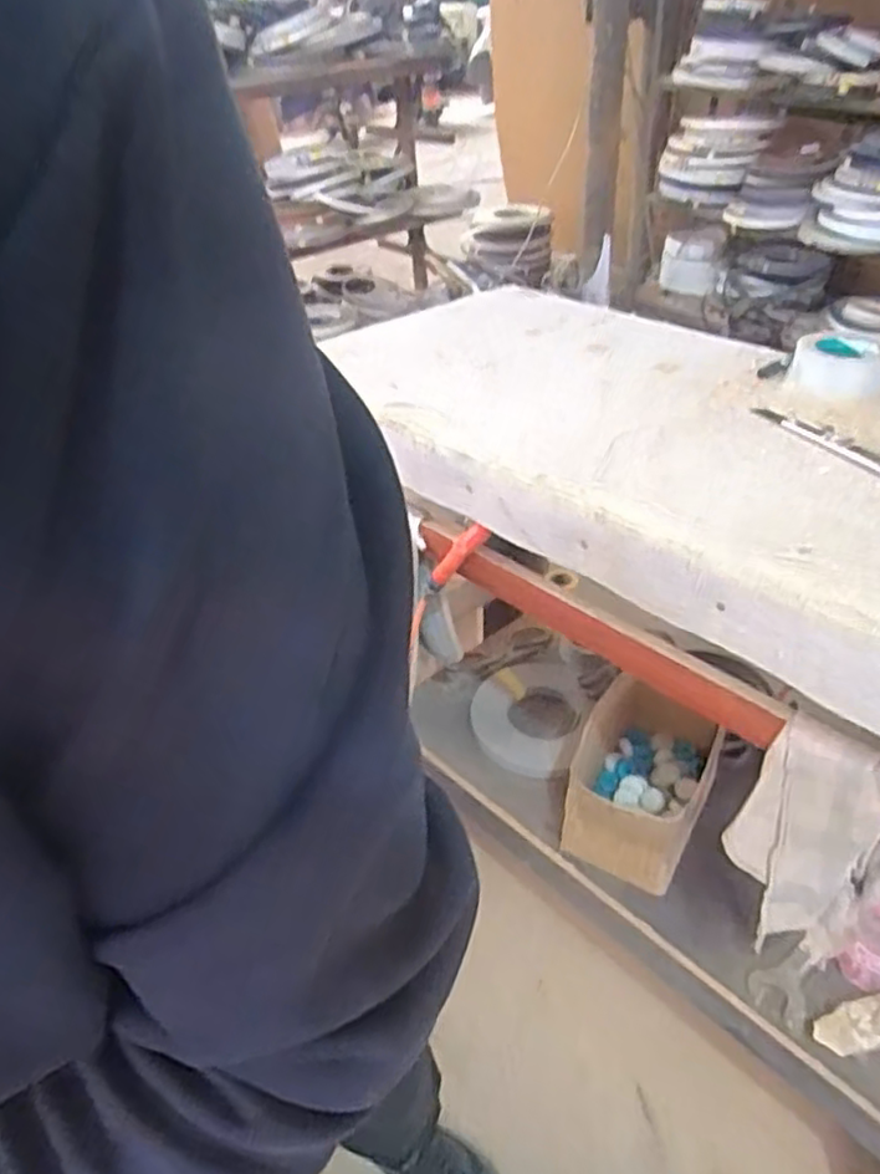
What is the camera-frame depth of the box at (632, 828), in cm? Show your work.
Opposite edges: (670, 700), (595, 870)
True size across the view ≈ 27.4 cm
Apparent size = √((670 − 595)² + (870 − 700)²) = 186 px
Focal length ≈ 790 px
Depth = focal length × true size / apparent size = 790 × 27.4 / 186 = 116.4 cm
